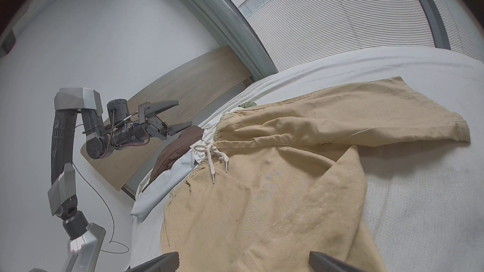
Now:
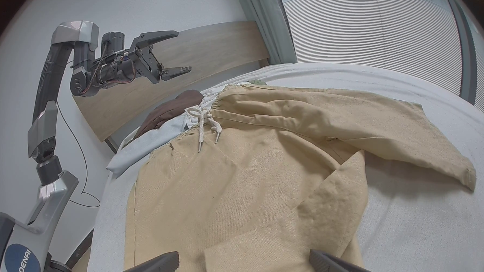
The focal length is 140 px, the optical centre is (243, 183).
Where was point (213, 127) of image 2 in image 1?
[220, 158]
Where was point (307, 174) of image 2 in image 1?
[311, 179]
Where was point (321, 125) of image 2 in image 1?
[311, 134]
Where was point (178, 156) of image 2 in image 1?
[196, 191]
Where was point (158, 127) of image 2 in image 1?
[169, 168]
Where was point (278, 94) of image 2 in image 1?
[268, 113]
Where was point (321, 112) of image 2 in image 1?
[309, 123]
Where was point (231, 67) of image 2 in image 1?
[220, 94]
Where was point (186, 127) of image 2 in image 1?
[196, 163]
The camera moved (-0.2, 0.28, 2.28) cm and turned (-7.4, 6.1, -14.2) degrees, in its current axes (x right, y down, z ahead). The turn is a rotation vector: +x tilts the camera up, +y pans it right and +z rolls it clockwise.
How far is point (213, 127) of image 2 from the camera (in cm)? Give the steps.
Same point in image 1: (220, 158)
Lens distortion: small
Corrected for the turn = (220, 158) rotated by (7.4, -6.1, 14.2) degrees = (213, 131)
Shift in y = 131 - 127 = 4 px, too small to triangulate
Estimated depth ≈ 26.7 cm
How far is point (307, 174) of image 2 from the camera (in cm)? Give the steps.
Same point in image 1: (311, 179)
Lens distortion: small
Corrected for the turn = (311, 179) rotated by (7.4, -6.1, 14.2) degrees = (295, 176)
Shift in x = 295 - 307 = -12 px
Pixels from centre = 295 - 243 = 52 px
Depth = (focal length × move right - pixels from centre × move ahead) / shift = (140 × (-0.2) - 52 × 2.28) / (-12) = (-28 - 118.56) / (-12) = -146.56 / (-12) = 12.2 cm
